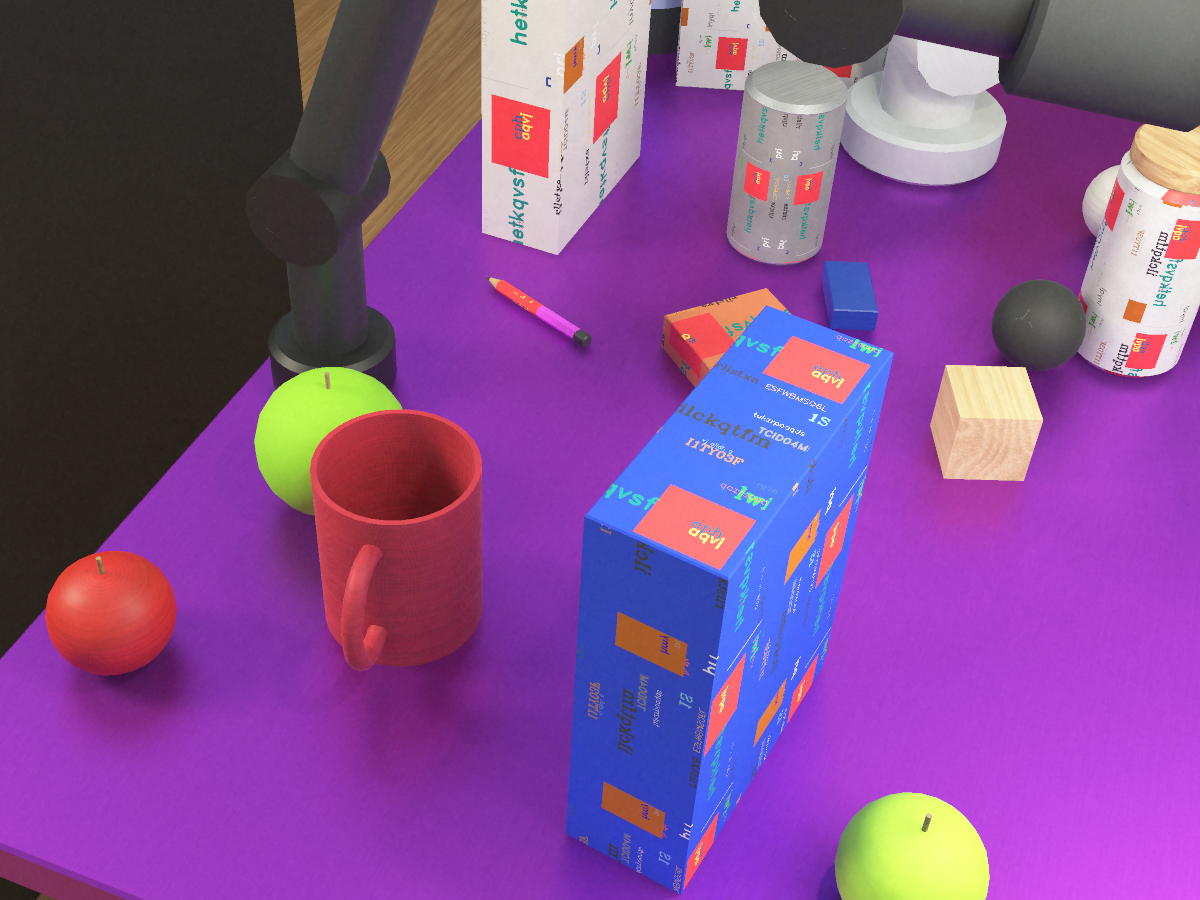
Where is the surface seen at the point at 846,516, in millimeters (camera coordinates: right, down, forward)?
(110, 30, 685)

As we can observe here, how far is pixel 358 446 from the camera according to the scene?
0.76 metres

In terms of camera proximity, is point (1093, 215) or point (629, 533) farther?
point (1093, 215)

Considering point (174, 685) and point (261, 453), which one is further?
point (261, 453)

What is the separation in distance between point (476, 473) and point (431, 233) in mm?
362

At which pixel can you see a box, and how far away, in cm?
(716,589), 54.7 cm

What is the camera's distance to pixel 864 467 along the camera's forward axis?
0.68 meters

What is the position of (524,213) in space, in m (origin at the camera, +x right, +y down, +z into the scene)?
(-0.050, -0.158, 1.024)

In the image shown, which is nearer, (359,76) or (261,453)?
(359,76)

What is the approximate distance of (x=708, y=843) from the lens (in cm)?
68.9

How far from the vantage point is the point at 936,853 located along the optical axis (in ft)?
2.07

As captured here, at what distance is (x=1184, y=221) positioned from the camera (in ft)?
2.89

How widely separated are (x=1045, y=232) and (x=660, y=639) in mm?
625

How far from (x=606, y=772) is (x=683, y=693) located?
3.11 inches

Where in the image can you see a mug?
(399, 556)

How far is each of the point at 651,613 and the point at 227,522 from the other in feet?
1.12

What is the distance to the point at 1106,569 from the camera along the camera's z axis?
0.84m

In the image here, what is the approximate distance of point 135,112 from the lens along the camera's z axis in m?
1.28

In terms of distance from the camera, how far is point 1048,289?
935 millimetres
